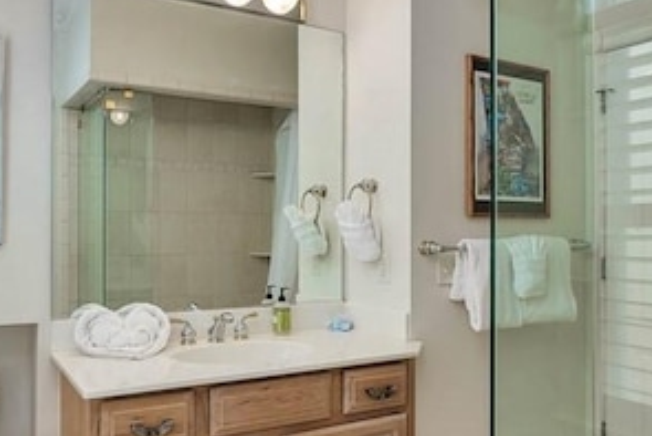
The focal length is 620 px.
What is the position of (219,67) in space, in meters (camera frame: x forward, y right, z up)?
(2.36, -0.40, 0.55)

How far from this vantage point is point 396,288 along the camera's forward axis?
2319mm

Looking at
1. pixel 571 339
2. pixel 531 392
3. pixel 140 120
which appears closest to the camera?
pixel 531 392

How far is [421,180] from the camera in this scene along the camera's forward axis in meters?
2.33

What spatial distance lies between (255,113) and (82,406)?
1279mm

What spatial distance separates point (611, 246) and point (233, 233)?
4.37 feet

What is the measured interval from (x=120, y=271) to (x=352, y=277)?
0.92 m

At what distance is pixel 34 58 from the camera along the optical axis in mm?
2027

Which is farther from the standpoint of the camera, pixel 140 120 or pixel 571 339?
pixel 140 120

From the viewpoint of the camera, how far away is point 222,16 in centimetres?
237

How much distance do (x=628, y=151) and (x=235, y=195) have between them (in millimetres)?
1374

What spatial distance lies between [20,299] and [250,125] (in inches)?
40.9

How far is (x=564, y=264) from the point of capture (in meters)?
1.90

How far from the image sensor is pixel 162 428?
5.22 feet

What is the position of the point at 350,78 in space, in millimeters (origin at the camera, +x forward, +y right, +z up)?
(2632, 94, 566)

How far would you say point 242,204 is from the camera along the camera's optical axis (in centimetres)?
237

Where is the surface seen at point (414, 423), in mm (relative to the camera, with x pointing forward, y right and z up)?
(2162, 312, -739)

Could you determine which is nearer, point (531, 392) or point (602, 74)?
point (531, 392)

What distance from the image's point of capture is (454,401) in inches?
93.1

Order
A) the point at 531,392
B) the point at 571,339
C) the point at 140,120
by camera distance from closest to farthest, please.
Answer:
1. the point at 531,392
2. the point at 571,339
3. the point at 140,120

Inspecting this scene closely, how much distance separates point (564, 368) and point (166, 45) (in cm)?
170

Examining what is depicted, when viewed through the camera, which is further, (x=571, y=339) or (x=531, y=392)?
(x=571, y=339)

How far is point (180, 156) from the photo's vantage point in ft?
7.39
